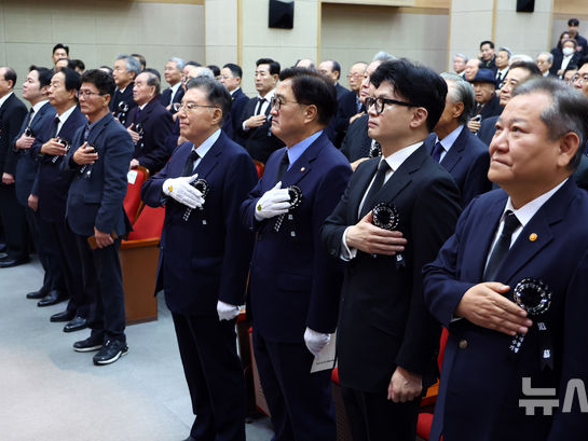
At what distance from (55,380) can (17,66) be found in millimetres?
7731

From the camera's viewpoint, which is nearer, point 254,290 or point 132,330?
point 254,290

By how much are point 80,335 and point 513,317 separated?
148 inches

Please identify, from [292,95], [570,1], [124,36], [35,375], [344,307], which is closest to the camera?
[344,307]

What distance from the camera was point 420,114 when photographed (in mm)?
2175

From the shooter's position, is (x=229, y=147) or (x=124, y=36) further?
(x=124, y=36)

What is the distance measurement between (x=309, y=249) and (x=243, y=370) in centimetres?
90

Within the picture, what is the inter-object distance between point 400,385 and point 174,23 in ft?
33.8

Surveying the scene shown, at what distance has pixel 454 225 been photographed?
209cm

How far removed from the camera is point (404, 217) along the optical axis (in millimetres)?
2077

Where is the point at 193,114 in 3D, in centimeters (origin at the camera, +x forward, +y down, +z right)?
(310, -47, -45)

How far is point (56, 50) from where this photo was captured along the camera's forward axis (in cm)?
972

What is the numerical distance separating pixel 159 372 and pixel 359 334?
2.29 m

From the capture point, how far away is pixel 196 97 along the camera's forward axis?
3.12 m

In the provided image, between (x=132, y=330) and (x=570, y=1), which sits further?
(x=570, y=1)

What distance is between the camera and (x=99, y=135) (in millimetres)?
4236

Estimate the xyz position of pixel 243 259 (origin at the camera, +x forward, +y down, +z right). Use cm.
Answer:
(296, 17, -22)

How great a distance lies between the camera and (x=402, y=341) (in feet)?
6.85

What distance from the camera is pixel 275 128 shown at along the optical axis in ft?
8.87

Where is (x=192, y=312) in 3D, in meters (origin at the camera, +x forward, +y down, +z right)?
(3.05, 0.40, -0.44)

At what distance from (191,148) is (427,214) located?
1627 millimetres

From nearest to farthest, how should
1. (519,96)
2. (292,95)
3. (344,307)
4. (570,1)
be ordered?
(519,96) → (344,307) → (292,95) → (570,1)

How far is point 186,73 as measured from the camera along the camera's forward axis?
26.4 ft
